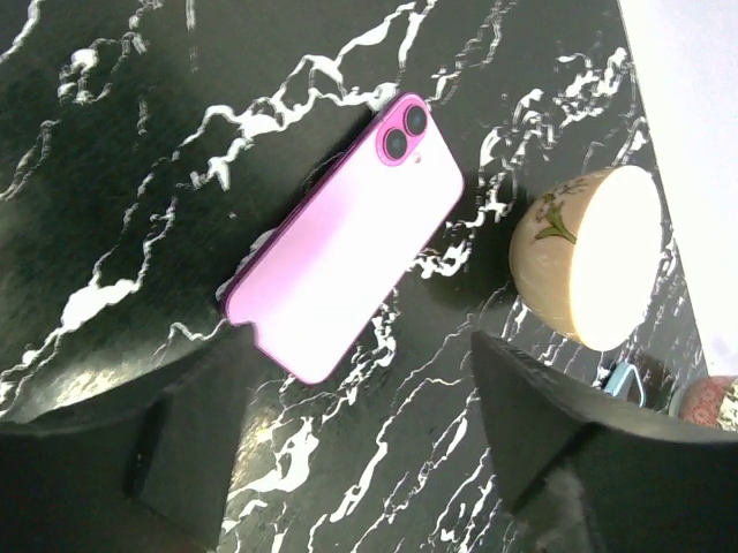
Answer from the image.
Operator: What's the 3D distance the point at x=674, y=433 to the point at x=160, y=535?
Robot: About 3.5 inches.
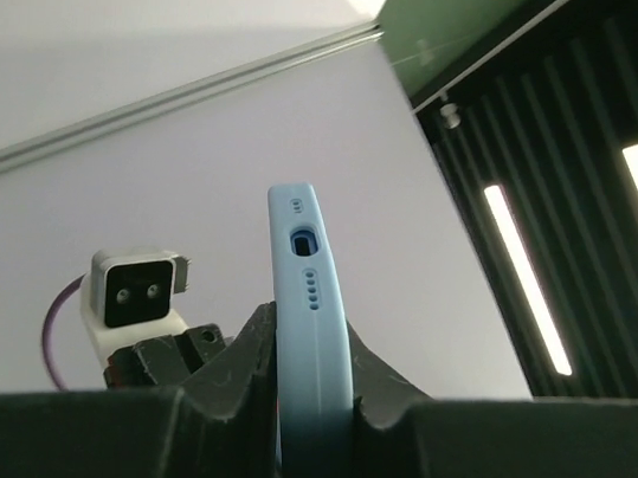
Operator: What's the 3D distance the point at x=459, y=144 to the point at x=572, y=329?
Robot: About 46.5 inches.
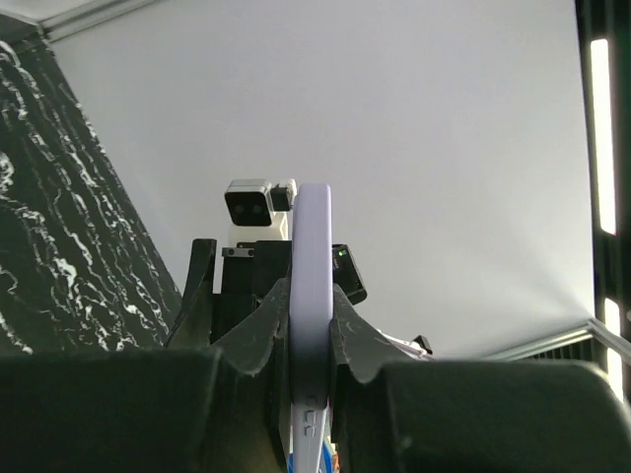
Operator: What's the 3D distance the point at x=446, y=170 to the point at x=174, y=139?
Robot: About 22.8 inches.
